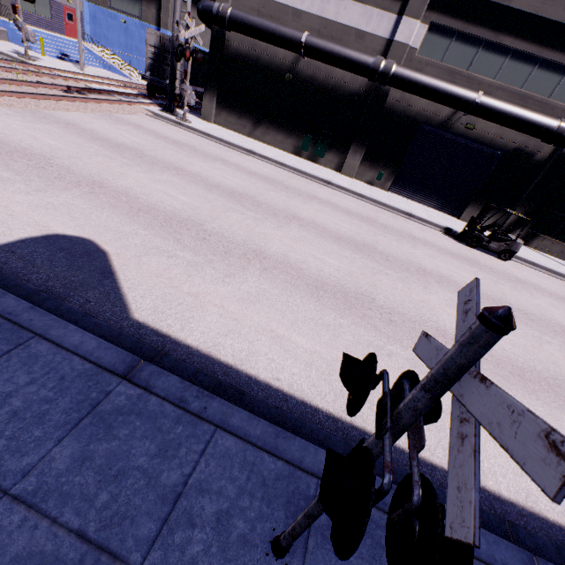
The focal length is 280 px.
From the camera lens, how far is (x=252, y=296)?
5844 millimetres

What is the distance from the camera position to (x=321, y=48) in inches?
622

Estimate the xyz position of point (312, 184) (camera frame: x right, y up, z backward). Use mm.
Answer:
(1651, 5496, -15773)

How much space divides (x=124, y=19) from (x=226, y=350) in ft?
133

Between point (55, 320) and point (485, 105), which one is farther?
point (485, 105)

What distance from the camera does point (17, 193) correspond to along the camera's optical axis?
6.31 meters

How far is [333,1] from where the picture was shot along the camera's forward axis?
15.9 m

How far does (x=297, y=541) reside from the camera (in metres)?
2.61

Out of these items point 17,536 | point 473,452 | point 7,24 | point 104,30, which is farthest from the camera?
point 104,30

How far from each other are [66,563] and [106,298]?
3.36 m

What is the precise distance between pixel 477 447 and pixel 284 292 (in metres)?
5.35

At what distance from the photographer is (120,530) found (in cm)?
232

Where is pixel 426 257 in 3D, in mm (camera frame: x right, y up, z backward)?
(5796, 1010, -11344)

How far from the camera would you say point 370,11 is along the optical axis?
15.6 meters

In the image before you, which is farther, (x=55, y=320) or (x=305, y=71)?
(x=305, y=71)

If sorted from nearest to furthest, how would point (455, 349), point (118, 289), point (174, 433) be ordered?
point (455, 349)
point (174, 433)
point (118, 289)

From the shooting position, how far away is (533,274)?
14.3 meters

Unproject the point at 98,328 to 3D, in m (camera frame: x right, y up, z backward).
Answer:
(-2.63, -0.66, -4.04)

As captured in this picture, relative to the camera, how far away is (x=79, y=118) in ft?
41.1

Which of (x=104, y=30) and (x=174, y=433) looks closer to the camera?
(x=174, y=433)

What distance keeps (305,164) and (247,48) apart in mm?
8135

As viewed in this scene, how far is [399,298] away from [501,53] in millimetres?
16792

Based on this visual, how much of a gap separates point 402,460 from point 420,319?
4074 millimetres
